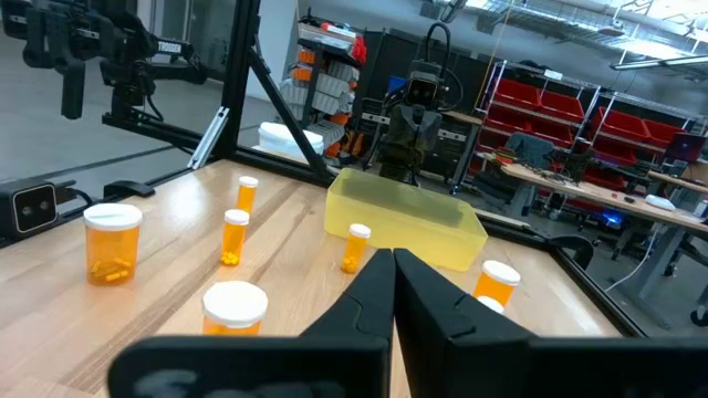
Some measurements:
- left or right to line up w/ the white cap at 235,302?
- Left
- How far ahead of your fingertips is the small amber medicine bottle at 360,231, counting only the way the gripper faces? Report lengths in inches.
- 12.1 inches
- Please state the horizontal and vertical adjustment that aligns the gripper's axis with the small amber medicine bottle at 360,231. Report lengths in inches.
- 0.3 inches to the left, 5.5 inches down
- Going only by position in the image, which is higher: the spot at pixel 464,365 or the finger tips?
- The finger tips
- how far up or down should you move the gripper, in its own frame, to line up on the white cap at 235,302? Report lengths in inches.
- 4.1 inches down
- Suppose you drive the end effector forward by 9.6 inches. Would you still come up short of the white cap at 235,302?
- No
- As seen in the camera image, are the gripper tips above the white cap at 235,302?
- Yes
